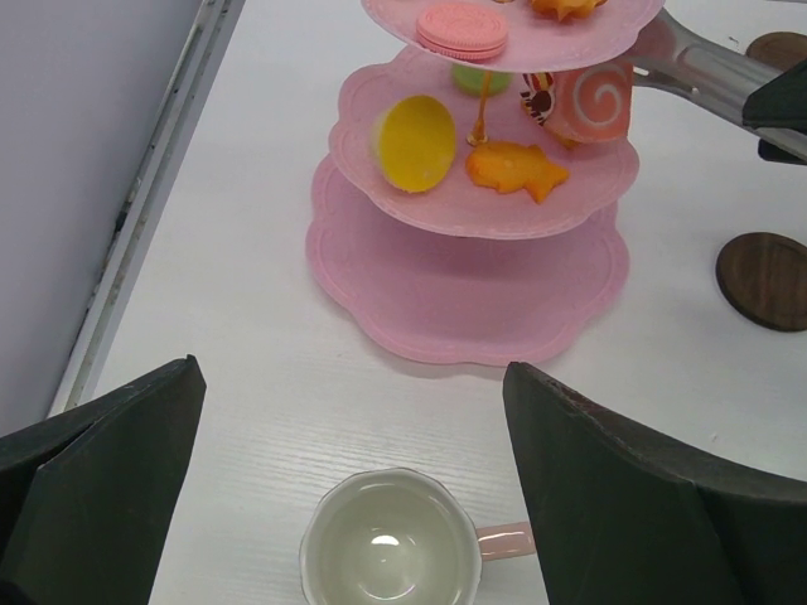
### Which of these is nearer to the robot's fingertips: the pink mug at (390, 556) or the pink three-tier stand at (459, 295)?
pink mug

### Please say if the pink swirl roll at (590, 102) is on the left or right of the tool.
right

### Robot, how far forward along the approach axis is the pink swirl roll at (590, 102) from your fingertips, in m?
0.219

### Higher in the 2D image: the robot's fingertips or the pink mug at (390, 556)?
the robot's fingertips

